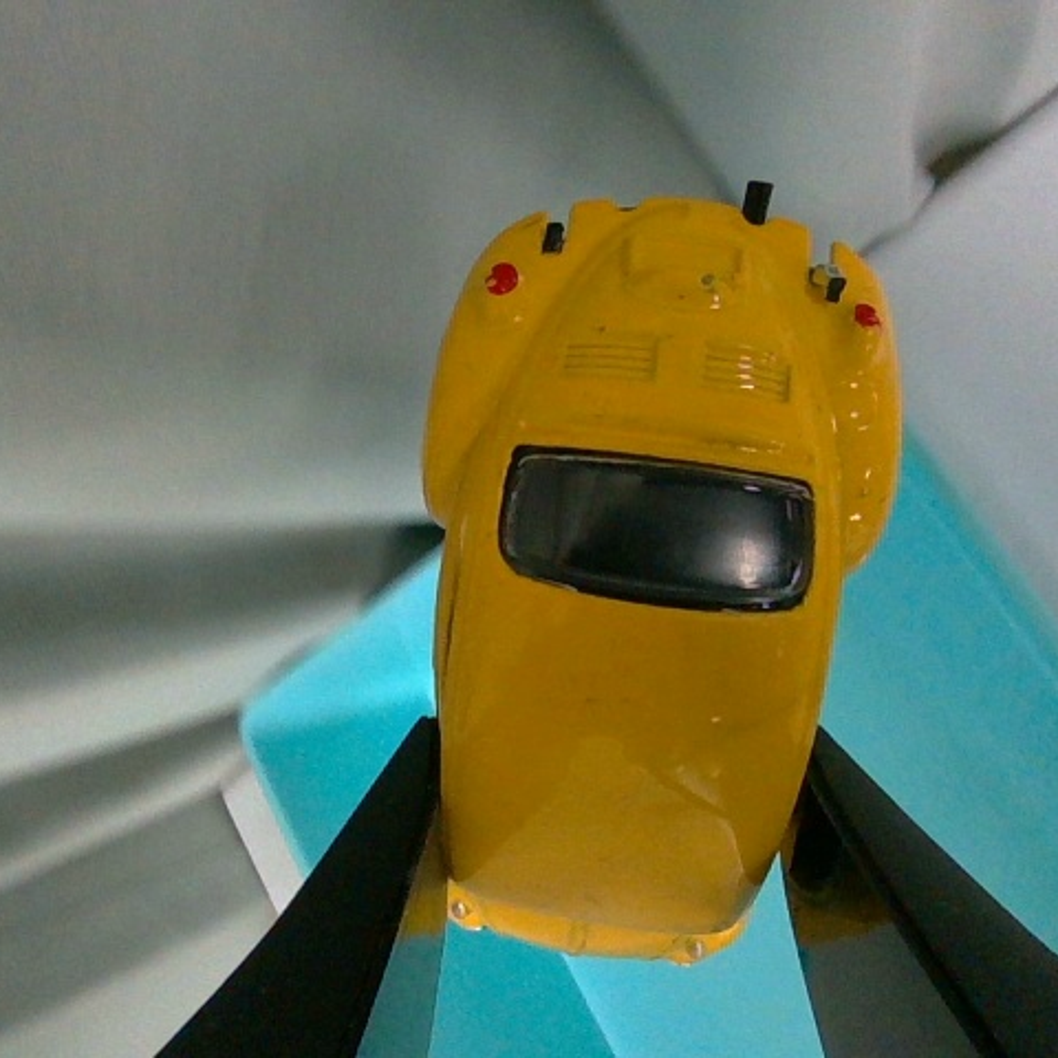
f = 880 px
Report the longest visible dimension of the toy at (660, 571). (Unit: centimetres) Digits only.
7.4
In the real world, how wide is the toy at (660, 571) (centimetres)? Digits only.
3.5
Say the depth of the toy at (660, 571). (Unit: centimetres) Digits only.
7.4
